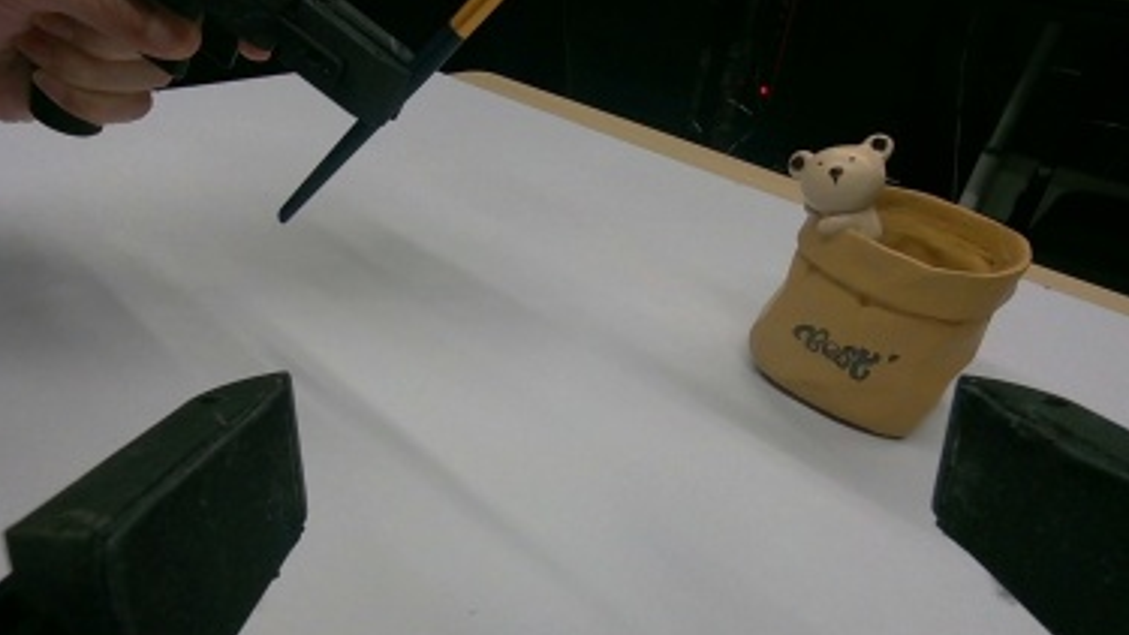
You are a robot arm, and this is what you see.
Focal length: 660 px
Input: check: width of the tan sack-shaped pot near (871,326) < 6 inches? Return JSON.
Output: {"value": true}
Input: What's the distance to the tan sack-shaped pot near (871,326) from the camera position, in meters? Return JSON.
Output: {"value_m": 0.237}
